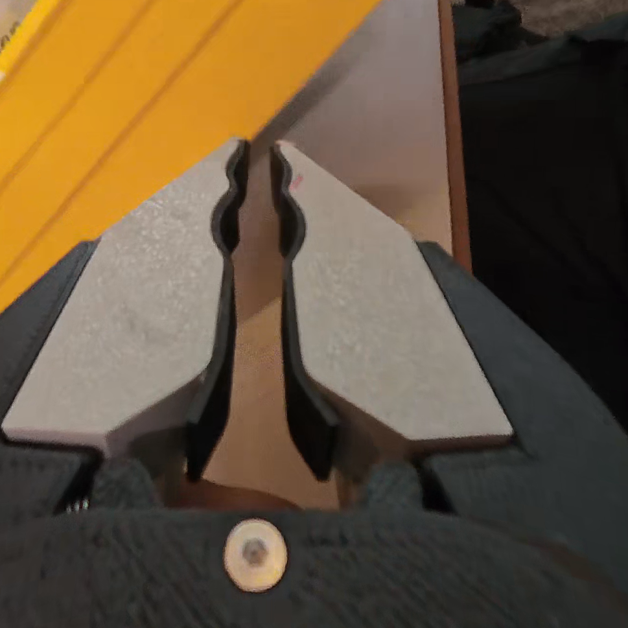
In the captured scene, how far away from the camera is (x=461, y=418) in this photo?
73mm

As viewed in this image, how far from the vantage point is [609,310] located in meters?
0.42

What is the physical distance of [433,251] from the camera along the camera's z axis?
0.10 meters

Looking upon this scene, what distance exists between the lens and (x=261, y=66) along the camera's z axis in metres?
0.18

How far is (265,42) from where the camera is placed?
17.7cm

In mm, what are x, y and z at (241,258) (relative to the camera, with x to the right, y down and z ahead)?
(-39, -31, 271)

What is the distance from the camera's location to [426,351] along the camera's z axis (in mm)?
80

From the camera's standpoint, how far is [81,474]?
0.06m

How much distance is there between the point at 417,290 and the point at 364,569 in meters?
0.04

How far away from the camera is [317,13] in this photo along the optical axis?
176 mm

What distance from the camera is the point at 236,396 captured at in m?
0.25

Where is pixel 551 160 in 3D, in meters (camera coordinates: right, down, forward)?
(0.176, -0.118, 0.395)

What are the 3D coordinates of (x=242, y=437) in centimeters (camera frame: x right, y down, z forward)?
(-3.3, 5.0, 24.3)
